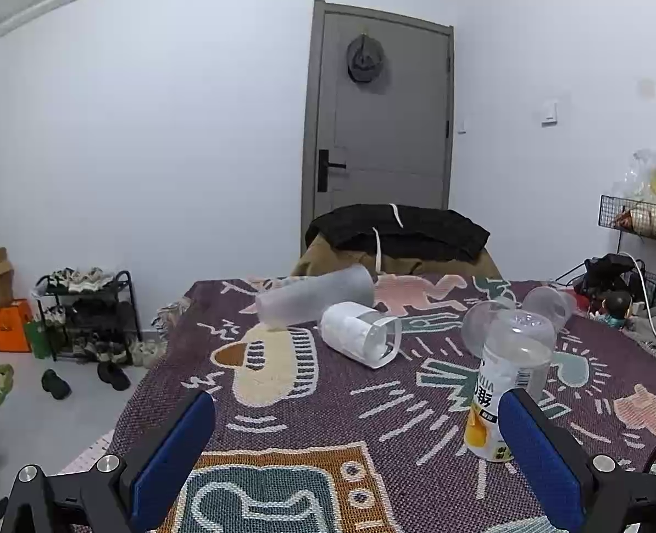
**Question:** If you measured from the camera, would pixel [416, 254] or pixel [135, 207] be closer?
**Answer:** pixel [416, 254]

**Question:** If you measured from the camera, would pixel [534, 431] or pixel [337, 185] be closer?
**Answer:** pixel [534, 431]

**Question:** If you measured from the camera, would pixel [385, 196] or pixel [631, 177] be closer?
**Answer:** pixel [631, 177]

